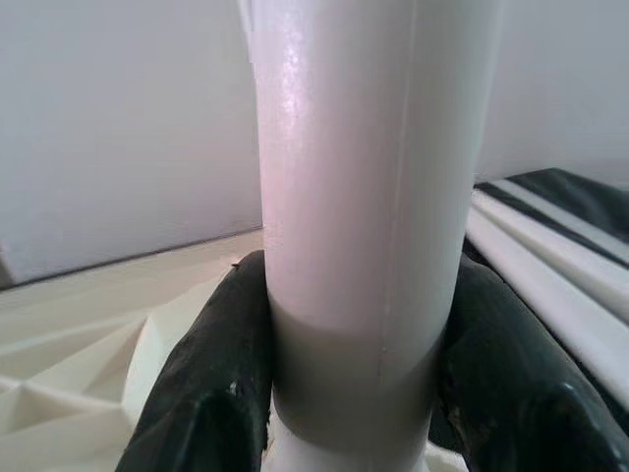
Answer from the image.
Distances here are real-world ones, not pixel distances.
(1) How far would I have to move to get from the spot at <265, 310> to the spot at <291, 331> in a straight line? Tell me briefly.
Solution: Just about 7 millimetres.
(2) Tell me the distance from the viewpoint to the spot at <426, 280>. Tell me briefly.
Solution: 60 millimetres, roughly.
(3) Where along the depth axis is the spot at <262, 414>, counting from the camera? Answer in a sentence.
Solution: It's 62 millimetres away.
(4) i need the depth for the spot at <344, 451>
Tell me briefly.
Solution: 72 millimetres, roughly.
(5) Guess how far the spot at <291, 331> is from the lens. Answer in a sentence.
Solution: I'd estimate 67 millimetres.
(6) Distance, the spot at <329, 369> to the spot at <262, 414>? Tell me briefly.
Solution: 13 millimetres
